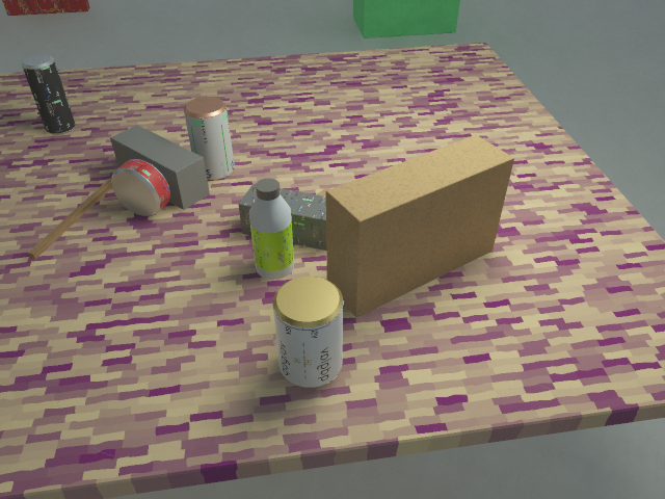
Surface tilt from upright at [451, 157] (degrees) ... 90 deg
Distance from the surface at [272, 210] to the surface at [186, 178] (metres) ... 0.224 m
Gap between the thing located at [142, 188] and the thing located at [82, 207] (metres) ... 0.051 m
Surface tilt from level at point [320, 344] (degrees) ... 90 deg
